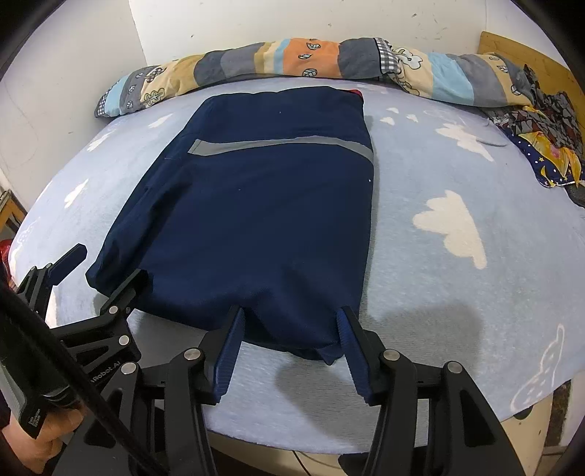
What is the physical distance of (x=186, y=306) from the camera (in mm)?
142

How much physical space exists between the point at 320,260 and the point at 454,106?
651mm

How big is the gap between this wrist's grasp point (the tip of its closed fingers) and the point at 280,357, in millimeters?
38

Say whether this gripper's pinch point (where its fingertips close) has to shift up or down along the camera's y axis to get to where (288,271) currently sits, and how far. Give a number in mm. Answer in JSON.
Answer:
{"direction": "up", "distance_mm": 24}

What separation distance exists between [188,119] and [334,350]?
0.528 m

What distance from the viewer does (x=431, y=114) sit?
342mm

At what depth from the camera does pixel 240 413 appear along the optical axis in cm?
12.0

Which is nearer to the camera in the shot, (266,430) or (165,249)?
(266,430)

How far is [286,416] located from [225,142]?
27.1 cm

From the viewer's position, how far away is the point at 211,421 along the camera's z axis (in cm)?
11.8

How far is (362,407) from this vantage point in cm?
11.6

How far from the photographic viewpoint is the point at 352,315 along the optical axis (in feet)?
0.342

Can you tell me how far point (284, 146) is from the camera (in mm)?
210

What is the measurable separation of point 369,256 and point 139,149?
18.96 inches

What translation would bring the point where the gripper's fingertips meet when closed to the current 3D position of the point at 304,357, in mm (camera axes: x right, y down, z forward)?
(9, 34, 8)

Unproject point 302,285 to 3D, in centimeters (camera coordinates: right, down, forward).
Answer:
(0.8, 2.0, 13.2)

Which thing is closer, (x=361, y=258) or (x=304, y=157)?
(x=361, y=258)

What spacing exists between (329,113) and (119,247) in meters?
0.286

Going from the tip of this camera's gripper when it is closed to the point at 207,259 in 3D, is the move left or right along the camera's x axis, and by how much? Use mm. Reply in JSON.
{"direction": "left", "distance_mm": 61}

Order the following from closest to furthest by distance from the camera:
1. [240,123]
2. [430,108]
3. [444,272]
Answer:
1. [444,272]
2. [240,123]
3. [430,108]

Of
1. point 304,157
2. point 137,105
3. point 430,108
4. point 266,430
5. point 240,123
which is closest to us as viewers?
point 266,430

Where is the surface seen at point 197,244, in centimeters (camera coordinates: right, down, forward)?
(-7.3, -0.5, 16.9)

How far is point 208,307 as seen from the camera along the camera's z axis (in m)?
0.138

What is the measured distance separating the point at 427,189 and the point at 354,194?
109mm

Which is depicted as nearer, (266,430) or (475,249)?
(266,430)

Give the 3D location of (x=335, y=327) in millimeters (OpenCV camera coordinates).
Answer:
(27, 45, 124)

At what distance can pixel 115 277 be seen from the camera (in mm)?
171
